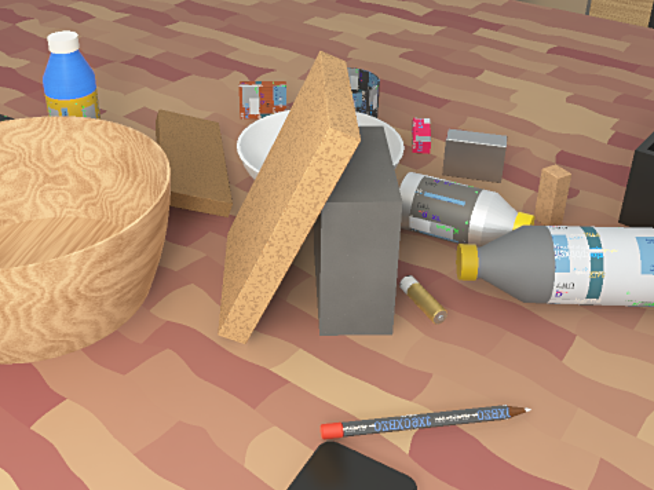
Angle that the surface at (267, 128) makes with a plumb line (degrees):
23°
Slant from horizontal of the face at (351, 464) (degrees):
0°
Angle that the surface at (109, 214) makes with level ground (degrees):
69°
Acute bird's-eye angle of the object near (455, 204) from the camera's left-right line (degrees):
26°
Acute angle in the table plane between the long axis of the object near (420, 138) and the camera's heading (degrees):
4°
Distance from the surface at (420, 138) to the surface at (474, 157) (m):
0.08 m
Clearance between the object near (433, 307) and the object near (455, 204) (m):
0.06 m
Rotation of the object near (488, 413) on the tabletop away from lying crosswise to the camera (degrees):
10°
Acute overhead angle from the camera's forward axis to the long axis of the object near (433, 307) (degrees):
28°
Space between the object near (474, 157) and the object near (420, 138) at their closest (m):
0.03 m
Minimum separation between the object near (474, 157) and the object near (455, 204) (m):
0.08 m
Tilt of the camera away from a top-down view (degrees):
55°
